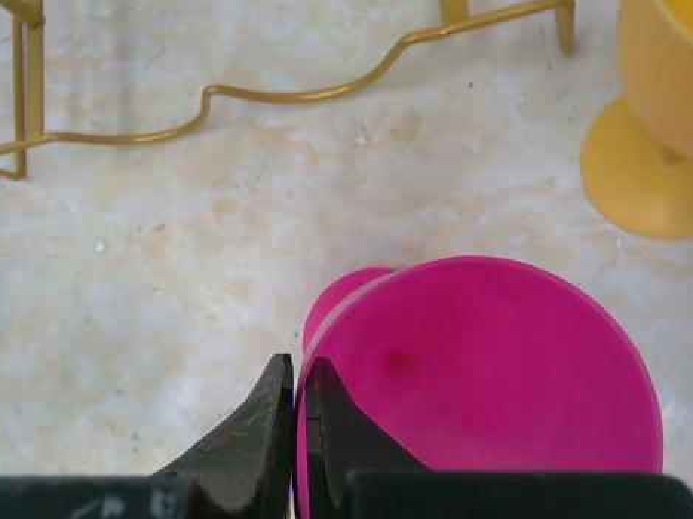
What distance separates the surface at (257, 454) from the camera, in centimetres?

Approximately 8.2 cm

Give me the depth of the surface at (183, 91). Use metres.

Approximately 0.351 m

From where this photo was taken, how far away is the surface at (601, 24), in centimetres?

Approximately 29.3 cm

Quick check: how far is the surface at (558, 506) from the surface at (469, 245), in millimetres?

Approximately 267 mm

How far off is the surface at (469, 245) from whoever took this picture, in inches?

Approximately 11.6 in

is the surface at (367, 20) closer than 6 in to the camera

No

